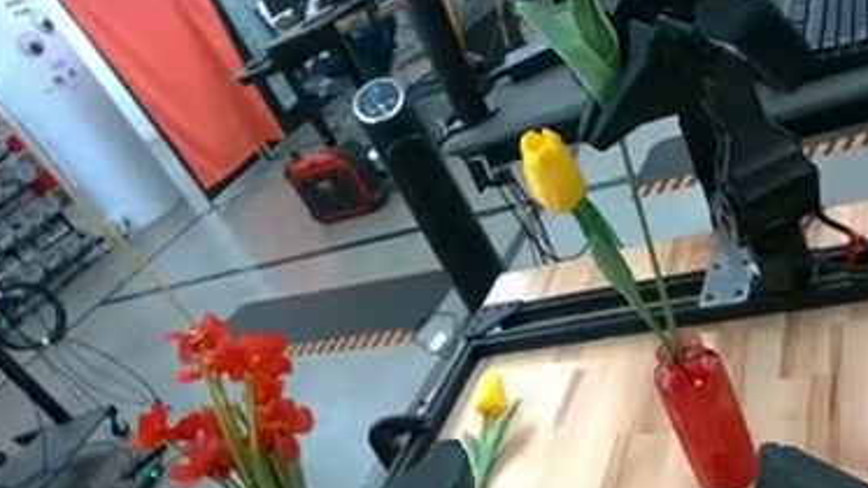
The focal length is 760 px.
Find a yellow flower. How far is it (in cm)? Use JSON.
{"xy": [550, 170], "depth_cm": 41.0}
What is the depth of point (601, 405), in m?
0.741
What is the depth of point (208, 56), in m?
5.392
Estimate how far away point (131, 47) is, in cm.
505.6
